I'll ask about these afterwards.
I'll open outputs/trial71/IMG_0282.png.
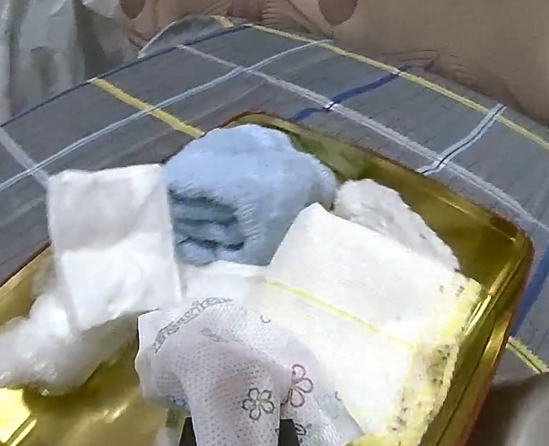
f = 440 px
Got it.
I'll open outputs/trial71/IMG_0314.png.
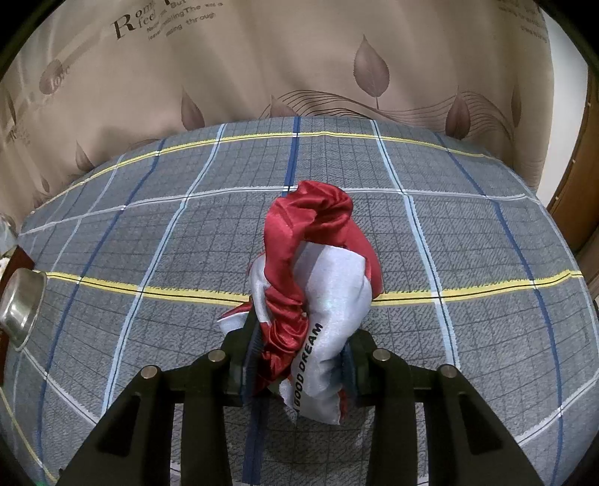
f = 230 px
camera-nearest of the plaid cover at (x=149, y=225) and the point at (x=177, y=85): The plaid cover at (x=149, y=225)
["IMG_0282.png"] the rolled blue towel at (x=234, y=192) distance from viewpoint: 17 centimeters
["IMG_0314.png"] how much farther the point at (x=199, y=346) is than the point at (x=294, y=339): 3 centimeters
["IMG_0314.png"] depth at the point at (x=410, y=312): 12 centimeters
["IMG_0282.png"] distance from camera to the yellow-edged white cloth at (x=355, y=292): 14 centimeters
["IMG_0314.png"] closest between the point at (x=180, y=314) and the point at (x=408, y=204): The point at (x=180, y=314)
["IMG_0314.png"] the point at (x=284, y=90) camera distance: 26 centimeters
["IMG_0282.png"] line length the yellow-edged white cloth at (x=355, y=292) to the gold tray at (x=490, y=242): 10 centimeters
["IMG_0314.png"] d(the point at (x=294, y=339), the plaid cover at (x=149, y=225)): 19 centimeters
